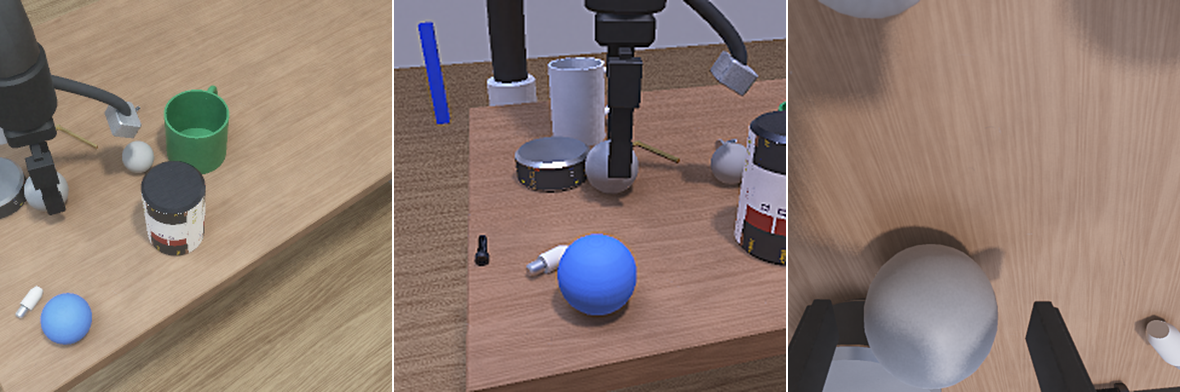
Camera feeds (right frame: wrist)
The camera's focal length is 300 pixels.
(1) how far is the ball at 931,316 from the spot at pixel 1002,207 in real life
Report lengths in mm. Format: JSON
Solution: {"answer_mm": 58}
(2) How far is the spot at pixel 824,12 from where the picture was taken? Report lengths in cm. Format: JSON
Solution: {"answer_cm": 8.8}
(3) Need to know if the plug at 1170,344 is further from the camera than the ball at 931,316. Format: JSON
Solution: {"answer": true}
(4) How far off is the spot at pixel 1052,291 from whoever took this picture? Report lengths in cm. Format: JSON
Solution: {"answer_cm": 17.0}
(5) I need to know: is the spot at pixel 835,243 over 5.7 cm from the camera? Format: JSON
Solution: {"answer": true}
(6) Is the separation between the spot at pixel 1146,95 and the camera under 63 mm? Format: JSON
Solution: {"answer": false}
